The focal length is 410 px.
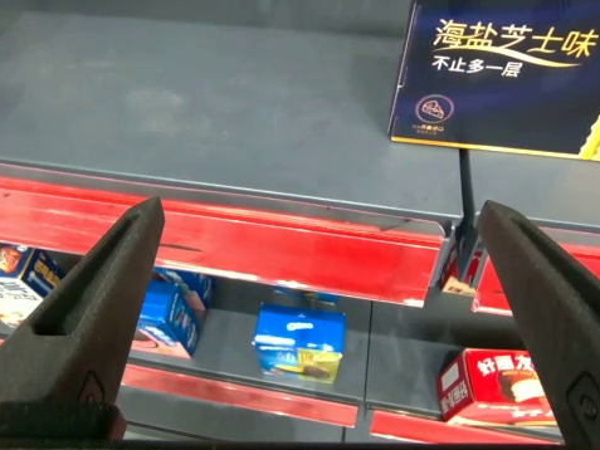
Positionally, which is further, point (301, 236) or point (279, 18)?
point (279, 18)

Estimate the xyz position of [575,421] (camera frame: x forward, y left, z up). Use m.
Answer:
(0.082, -0.055, -0.039)

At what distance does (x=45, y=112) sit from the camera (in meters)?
0.241

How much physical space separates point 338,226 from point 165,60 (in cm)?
16.6

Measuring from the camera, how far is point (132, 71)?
25.9 cm

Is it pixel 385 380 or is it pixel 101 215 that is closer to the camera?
pixel 101 215

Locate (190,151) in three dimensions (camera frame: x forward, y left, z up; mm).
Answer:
(217, 58, 39)

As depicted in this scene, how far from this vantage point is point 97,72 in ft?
0.856

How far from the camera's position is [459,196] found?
0.197 metres

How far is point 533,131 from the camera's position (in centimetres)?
19.6

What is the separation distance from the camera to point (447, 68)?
0.587ft

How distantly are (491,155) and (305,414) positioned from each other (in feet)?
1.524

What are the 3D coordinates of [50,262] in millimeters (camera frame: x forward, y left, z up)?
(518, 318, -47)

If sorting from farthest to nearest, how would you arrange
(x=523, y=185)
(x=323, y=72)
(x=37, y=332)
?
(x=323, y=72), (x=523, y=185), (x=37, y=332)

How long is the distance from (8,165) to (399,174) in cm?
20.5

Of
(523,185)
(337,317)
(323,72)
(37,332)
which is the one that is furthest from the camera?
(337,317)

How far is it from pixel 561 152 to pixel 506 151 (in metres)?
0.025

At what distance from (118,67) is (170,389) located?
0.459 metres

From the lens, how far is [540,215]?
0.188 meters

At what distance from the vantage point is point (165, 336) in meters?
0.497

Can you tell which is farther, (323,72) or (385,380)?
(385,380)

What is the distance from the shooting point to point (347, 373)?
1.797 feet

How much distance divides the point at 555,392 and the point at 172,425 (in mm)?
650
